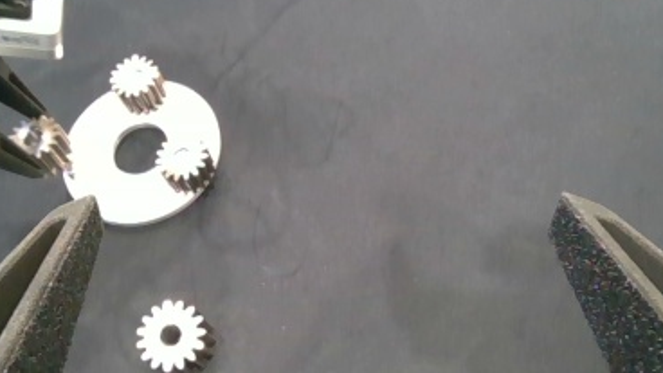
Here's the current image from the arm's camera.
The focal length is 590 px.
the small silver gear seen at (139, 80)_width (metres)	0.040
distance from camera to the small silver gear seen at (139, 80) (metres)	0.492
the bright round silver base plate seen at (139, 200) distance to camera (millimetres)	476
